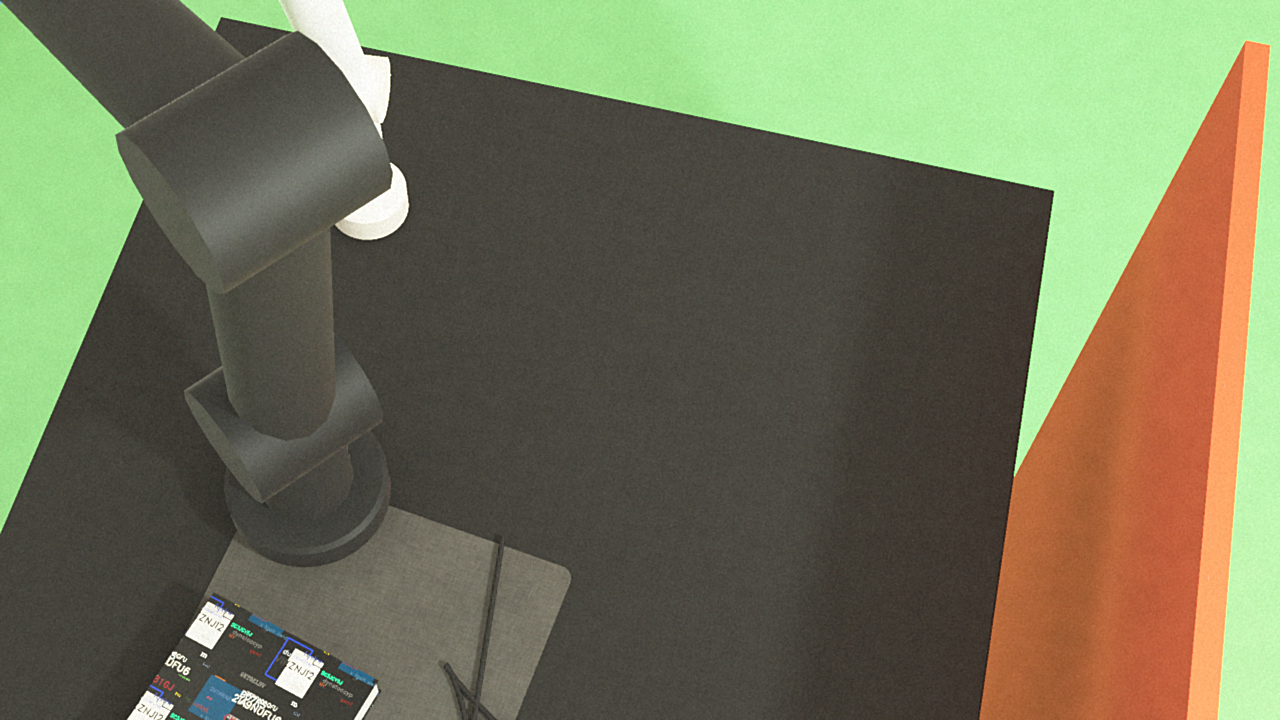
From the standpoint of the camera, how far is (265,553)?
1.471 meters

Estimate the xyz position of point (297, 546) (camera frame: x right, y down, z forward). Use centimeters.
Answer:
(-27.3, 14.9, 145.3)

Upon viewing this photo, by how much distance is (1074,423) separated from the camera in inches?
74.05

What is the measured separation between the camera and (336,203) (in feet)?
3.196

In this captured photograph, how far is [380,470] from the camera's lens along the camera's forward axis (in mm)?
1487

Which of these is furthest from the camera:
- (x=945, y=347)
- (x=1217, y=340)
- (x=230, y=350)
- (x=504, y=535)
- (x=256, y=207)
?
(x=945, y=347)

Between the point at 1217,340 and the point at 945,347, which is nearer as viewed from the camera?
the point at 1217,340

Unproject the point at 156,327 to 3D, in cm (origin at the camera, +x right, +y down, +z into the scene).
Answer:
(-42.0, -2.8, 158.2)

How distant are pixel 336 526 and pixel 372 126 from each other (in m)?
0.570

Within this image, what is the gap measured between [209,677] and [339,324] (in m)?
0.338

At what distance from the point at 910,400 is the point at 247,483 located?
22.59 inches

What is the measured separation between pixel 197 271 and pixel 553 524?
1.861ft

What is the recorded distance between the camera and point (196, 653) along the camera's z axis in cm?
141.7

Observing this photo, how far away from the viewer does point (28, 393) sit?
2535 millimetres

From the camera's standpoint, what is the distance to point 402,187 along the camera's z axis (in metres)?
1.619

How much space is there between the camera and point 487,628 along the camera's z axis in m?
1.459

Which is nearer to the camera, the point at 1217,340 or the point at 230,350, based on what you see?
the point at 230,350

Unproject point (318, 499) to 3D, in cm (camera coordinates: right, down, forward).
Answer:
(-25.4, 11.0, 143.7)

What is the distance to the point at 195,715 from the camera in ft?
4.574

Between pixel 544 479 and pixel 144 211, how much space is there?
447mm

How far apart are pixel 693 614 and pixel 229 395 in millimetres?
422

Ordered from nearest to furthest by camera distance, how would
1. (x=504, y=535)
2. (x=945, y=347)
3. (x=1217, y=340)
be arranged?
1. (x=1217, y=340)
2. (x=504, y=535)
3. (x=945, y=347)
